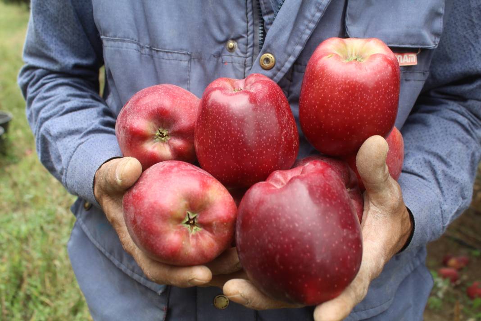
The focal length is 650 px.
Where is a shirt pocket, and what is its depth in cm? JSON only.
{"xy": [141, 69], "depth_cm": 64.7}
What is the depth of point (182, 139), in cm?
59.3
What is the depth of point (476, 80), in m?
0.66
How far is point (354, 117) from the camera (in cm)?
56.1
